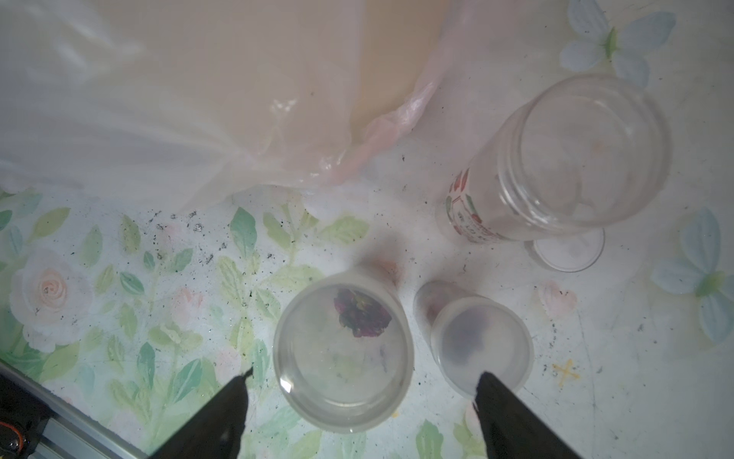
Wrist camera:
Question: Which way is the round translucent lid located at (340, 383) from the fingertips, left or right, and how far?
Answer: left: 8 mm

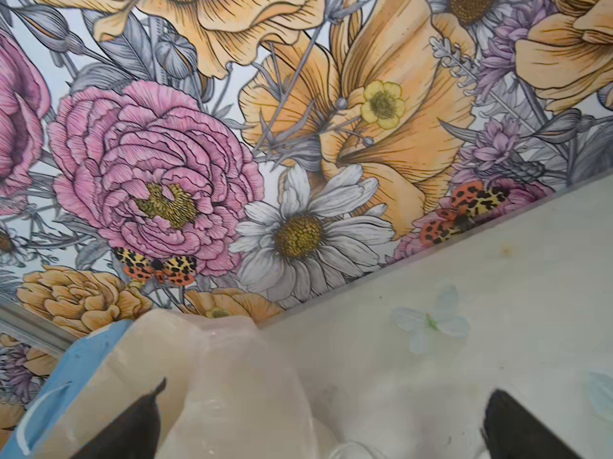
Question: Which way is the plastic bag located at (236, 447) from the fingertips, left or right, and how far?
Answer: left: 64 mm

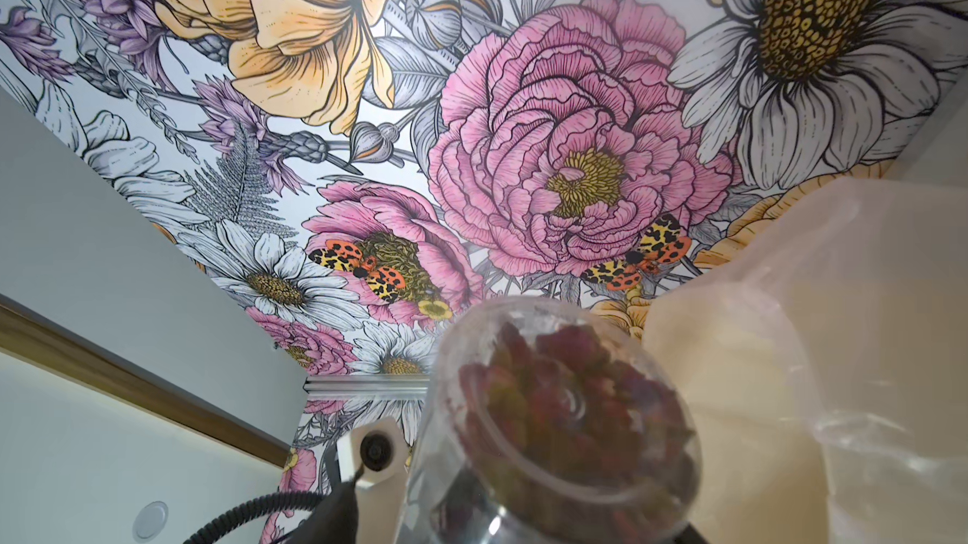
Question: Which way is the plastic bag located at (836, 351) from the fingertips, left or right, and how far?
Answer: right: 103 mm

